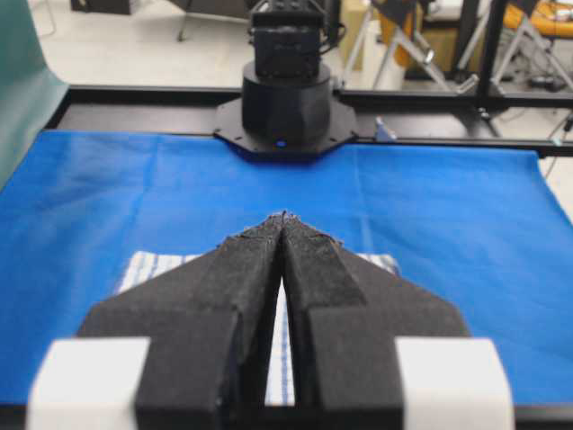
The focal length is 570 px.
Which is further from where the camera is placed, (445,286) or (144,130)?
(144,130)

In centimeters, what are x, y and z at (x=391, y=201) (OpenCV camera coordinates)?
(12.5, -1.6, 68.4)

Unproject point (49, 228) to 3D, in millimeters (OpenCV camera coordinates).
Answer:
(-255, 14, 612)

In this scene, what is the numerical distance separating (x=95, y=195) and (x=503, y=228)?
47.0cm

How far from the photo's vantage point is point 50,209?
643 mm

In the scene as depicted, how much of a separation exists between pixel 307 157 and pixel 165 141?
20.1 centimetres

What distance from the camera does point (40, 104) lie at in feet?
2.74

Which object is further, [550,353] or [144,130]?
[144,130]

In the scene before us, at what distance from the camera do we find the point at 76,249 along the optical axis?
583 mm

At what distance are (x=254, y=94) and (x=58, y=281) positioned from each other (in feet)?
1.13

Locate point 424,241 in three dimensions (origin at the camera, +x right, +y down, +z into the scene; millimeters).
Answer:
(148, 29, 620)

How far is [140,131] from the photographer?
2.754ft

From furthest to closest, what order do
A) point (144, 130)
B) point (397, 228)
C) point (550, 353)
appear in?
point (144, 130) → point (397, 228) → point (550, 353)

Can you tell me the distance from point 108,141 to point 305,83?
11.20 inches

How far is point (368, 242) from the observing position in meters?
0.61

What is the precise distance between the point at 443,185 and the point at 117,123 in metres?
0.48

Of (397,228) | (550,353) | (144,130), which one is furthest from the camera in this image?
(144,130)

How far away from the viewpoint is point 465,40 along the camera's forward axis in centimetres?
285.0

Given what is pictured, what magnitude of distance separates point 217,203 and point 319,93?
0.674 feet

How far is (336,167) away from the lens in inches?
29.37

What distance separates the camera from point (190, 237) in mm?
608

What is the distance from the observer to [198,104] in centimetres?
92.6

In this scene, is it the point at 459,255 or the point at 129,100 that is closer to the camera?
the point at 459,255
